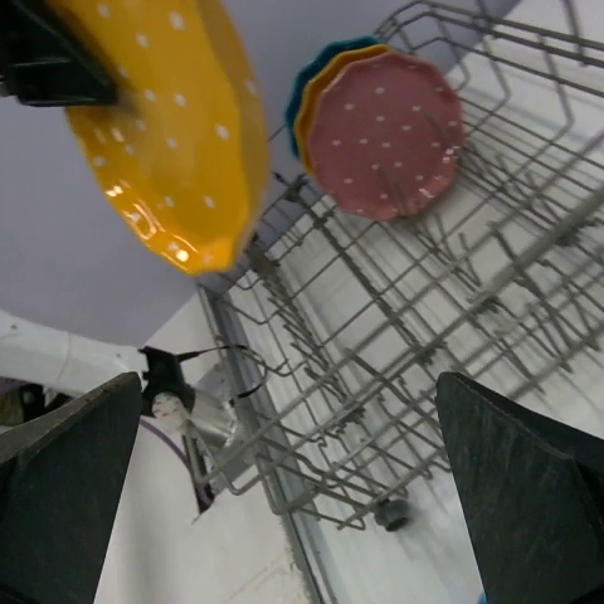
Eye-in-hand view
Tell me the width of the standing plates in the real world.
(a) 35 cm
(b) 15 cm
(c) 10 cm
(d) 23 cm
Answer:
d
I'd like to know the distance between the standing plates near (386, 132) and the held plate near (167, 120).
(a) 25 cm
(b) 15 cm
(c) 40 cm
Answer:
c
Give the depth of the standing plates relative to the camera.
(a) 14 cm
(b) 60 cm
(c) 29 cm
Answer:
b
